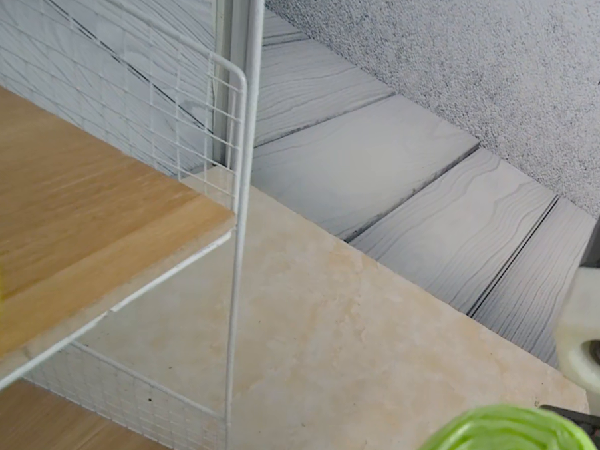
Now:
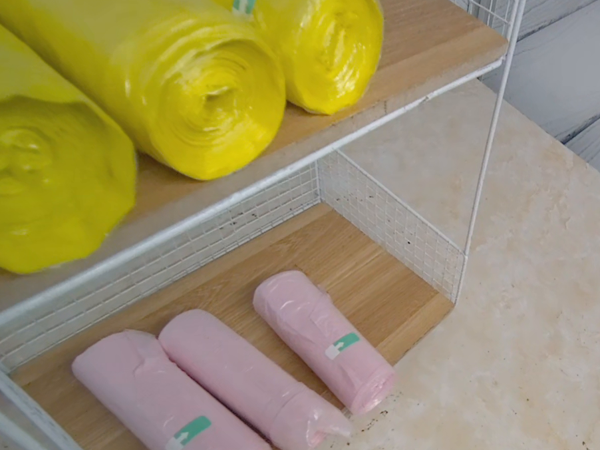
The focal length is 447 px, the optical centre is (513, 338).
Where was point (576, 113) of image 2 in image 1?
[359, 211]
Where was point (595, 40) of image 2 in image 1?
[370, 143]
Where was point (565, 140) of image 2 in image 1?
[351, 238]
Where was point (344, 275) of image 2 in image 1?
out of view
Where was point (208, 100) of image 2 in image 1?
out of view
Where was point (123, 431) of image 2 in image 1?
out of view
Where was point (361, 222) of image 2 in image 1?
[68, 390]
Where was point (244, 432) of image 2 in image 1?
out of view
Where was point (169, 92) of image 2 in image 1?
out of view
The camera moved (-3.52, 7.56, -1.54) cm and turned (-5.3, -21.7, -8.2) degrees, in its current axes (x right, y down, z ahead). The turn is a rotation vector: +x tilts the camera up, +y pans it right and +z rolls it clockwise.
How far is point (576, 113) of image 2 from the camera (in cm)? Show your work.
Match in image 1: (359, 211)
Lens distortion: small, but non-square pixels can throw off triangulation
Estimated depth ≈ 70.8 cm
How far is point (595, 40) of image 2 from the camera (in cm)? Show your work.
Match in image 1: (370, 143)
Lens distortion: small, but non-square pixels can throw off triangulation
Estimated depth ≈ 63.7 cm
